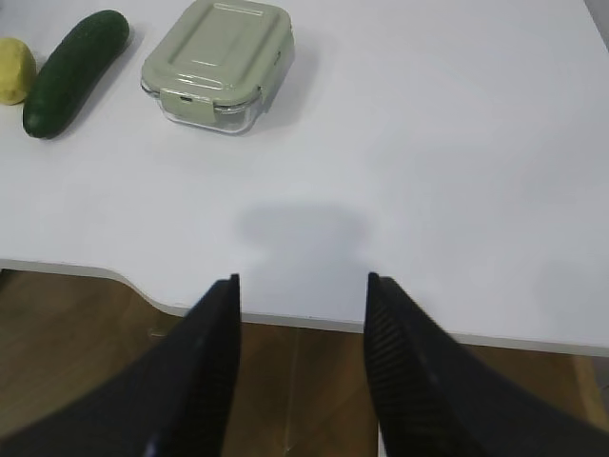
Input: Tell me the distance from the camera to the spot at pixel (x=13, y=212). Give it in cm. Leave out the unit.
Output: 37.1
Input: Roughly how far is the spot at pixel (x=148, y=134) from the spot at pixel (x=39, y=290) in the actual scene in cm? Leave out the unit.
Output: 97.7
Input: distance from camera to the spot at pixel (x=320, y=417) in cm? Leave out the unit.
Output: 103.5
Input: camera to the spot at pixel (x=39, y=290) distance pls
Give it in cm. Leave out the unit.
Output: 119.4
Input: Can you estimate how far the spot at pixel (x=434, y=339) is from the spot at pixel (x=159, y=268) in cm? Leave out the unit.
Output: 29.1
